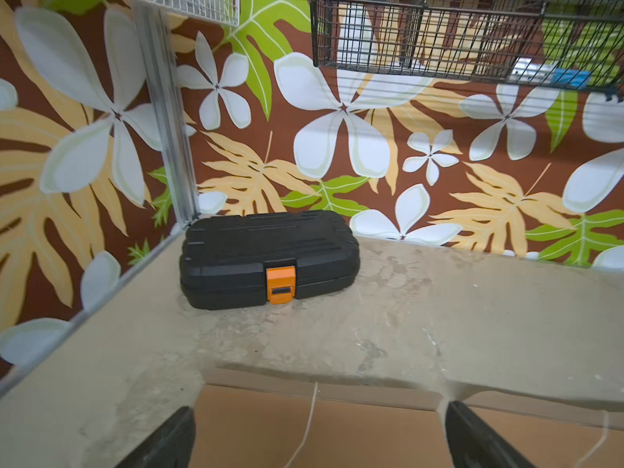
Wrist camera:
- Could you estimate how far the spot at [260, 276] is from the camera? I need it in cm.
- The camera is separated from the spot at [260, 276] by 32.5 centimetres.
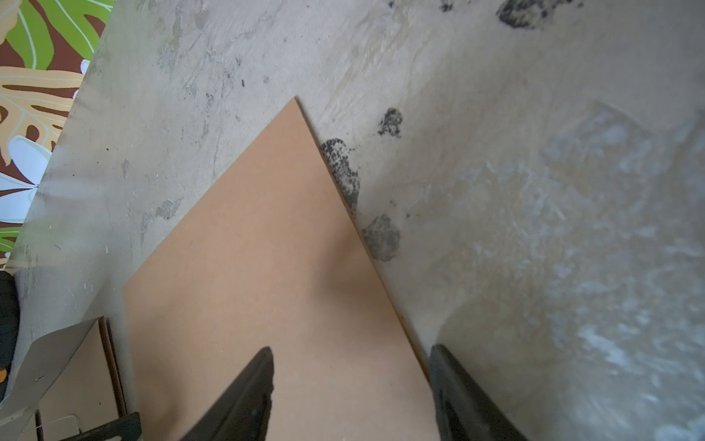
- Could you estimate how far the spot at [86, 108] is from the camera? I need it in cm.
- The camera is separated from the spot at [86, 108] by 31.1 centimetres.
